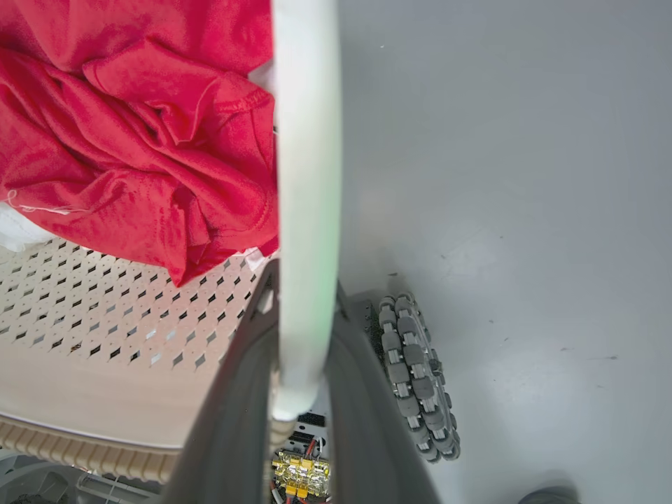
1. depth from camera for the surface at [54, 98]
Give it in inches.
5.7 in
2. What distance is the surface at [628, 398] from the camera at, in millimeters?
596 mm
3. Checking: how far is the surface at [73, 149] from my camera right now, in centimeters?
15.4 cm
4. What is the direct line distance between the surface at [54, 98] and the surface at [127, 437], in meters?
0.158 m
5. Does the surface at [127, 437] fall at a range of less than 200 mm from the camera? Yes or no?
yes
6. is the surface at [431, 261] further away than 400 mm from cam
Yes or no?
yes
